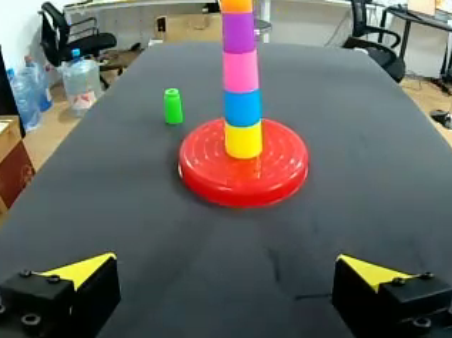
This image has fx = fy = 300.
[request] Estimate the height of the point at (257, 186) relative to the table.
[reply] 2.5 centimetres
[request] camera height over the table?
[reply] 24.2 centimetres
